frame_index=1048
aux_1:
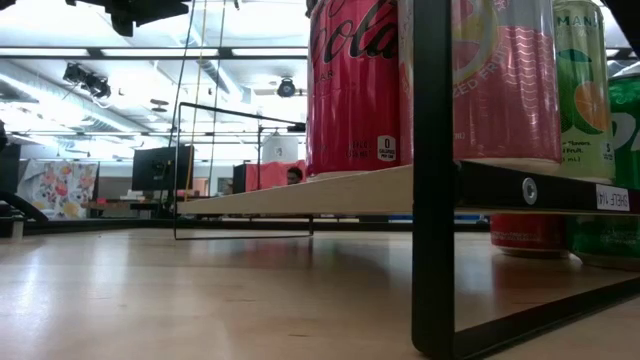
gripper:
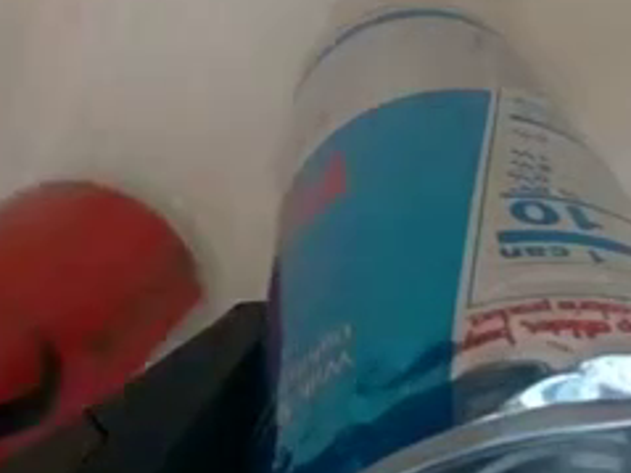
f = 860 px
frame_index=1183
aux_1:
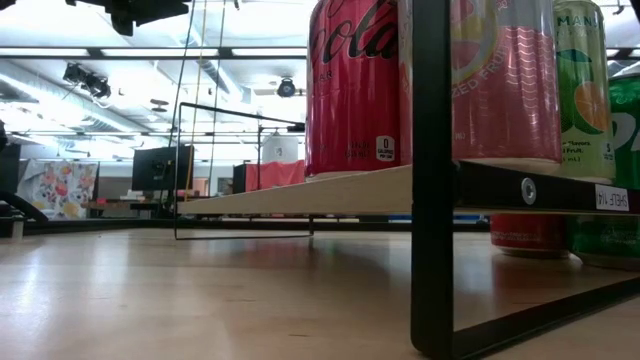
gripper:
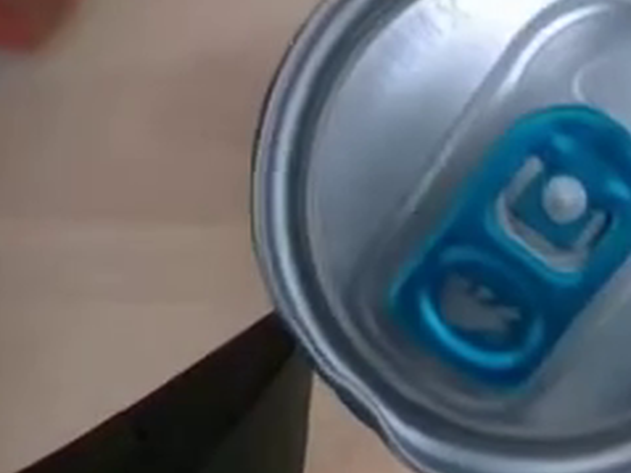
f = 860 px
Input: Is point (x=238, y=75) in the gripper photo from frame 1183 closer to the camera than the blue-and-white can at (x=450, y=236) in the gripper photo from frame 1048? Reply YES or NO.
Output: NO
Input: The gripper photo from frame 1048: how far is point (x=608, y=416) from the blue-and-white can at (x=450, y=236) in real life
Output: 2.6 centimetres
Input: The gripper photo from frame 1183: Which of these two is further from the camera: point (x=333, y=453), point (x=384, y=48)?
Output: point (x=333, y=453)
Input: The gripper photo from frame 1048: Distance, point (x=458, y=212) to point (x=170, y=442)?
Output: 3.6 centimetres
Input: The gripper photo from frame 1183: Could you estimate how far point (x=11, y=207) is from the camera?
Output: 20.3 centimetres
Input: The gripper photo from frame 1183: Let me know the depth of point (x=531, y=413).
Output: 7.7 centimetres
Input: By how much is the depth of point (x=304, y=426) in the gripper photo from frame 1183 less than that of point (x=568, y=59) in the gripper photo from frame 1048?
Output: 9.1 centimetres
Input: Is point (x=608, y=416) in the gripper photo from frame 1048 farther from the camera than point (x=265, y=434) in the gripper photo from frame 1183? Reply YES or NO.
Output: NO
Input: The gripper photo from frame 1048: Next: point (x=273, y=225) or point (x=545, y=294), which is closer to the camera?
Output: point (x=545, y=294)
